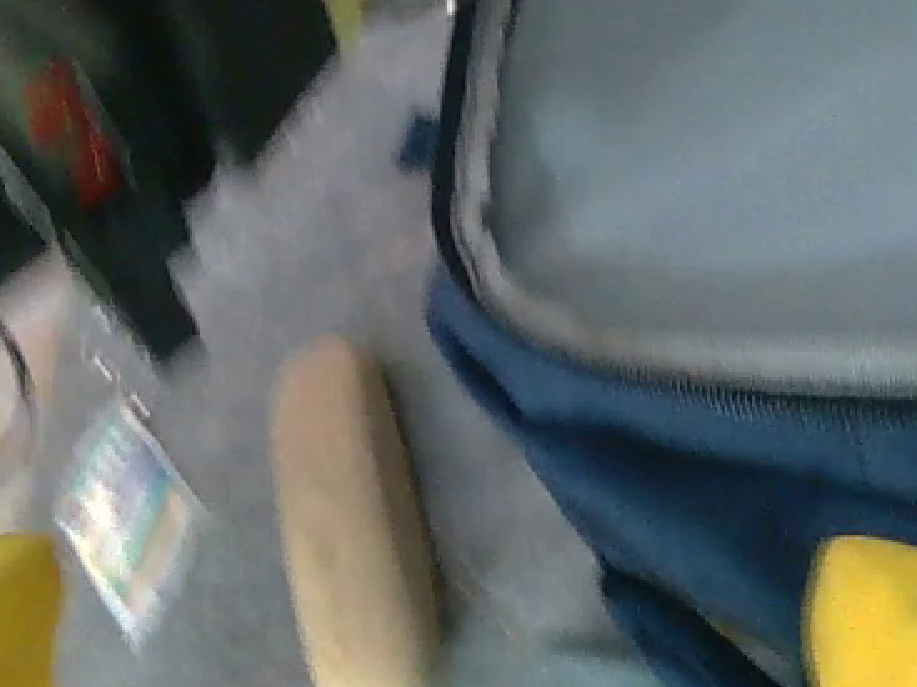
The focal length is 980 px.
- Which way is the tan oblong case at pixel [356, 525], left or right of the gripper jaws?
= left
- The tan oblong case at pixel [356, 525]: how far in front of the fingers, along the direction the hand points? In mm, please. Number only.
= 233
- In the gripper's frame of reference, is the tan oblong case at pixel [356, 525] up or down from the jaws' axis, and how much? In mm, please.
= 214 down
